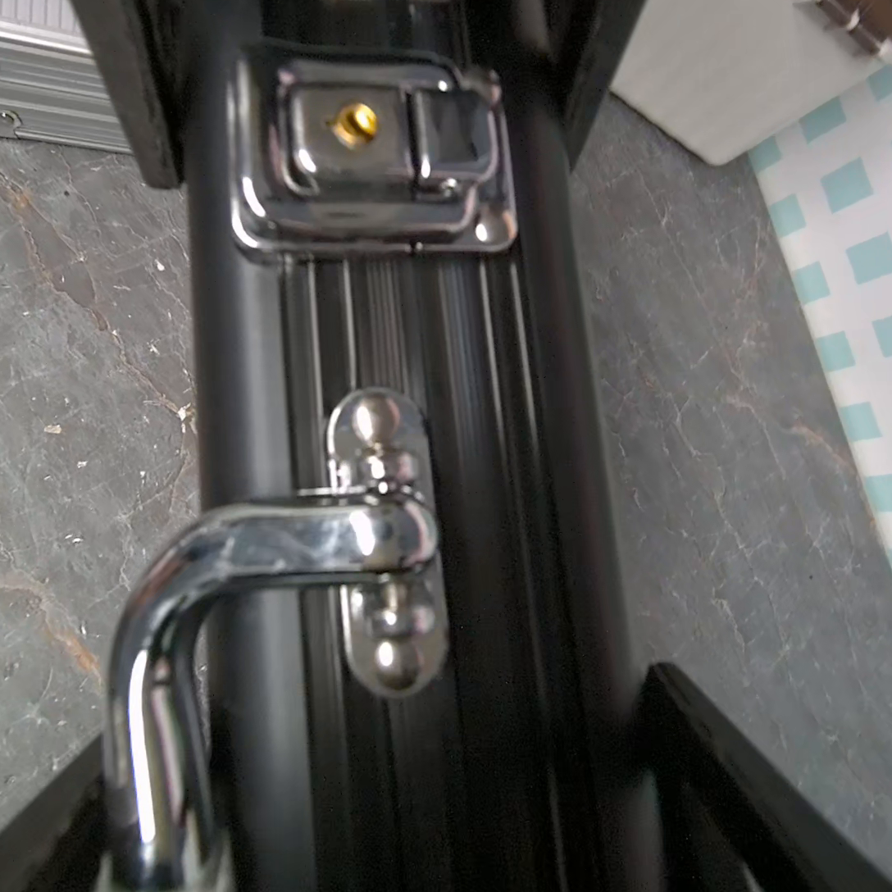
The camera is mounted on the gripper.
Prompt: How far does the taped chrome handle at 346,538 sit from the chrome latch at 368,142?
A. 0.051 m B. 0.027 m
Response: A

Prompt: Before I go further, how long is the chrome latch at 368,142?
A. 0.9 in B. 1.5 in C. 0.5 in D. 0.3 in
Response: B

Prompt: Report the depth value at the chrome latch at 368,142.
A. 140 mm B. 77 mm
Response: B

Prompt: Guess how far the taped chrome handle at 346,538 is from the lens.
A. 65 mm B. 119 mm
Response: A

